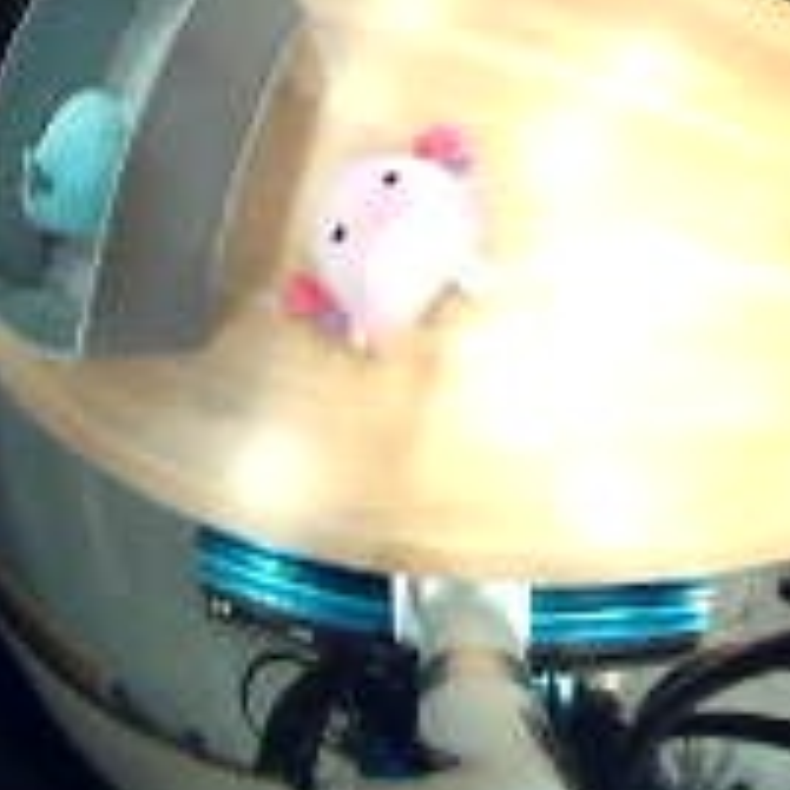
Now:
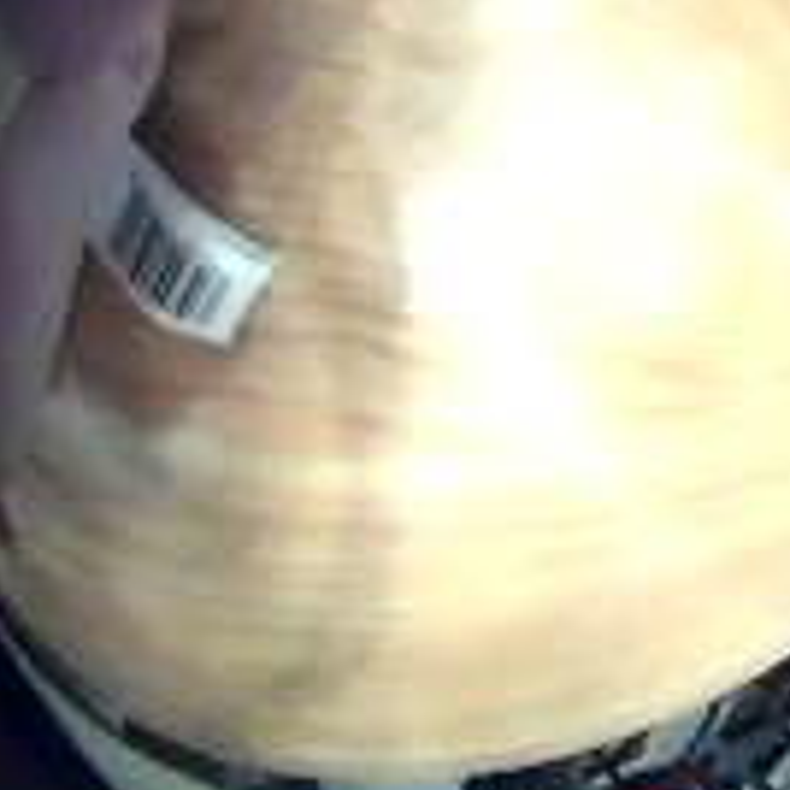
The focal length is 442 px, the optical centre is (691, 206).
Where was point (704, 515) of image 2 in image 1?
[651, 395]
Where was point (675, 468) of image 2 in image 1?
[632, 364]
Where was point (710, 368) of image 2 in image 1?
[642, 322]
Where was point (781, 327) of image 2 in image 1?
[676, 309]
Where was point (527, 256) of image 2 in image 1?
[571, 277]
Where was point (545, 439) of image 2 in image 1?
[579, 339]
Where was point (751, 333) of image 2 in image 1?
[660, 310]
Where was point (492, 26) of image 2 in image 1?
[556, 213]
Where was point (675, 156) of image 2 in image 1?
[617, 245]
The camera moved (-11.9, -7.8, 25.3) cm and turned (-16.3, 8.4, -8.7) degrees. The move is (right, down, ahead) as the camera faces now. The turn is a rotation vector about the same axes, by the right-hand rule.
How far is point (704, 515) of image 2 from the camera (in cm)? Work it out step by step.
In image 1: (651, 395)
Lens distortion: too large to triangulate
Depth by eye: about 15.8 cm
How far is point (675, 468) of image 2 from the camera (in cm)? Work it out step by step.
In image 1: (632, 364)
Lens distortion: too large to triangulate
Depth by eye: about 14.6 cm
